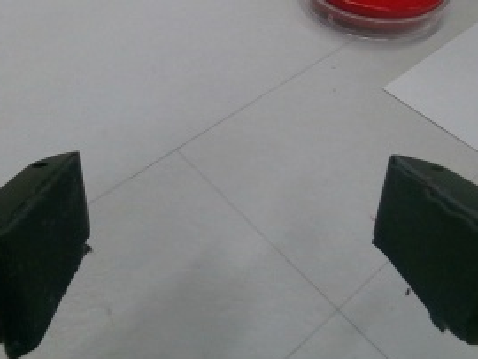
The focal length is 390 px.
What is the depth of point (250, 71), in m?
0.194
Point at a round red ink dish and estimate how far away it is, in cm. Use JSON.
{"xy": [385, 20], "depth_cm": 19.5}
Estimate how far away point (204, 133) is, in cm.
17.3
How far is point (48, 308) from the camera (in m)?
0.079
